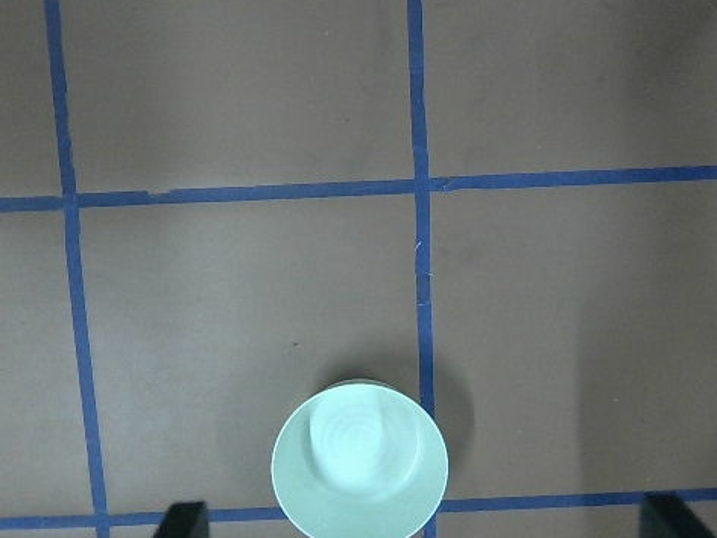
Give the 3D distance separating the mint-green bowl seen at [357, 465] and the spot at pixel [25, 222]. Answer: 29.5 cm.
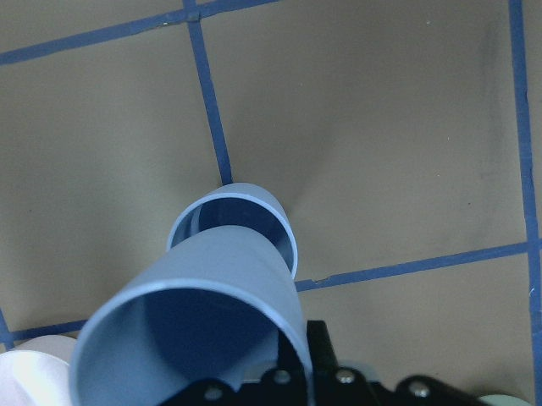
Give the 3D distance separating the spot at pixel [378, 33] and the held cup seen at [196, 338]. Answer: 25.4 cm.
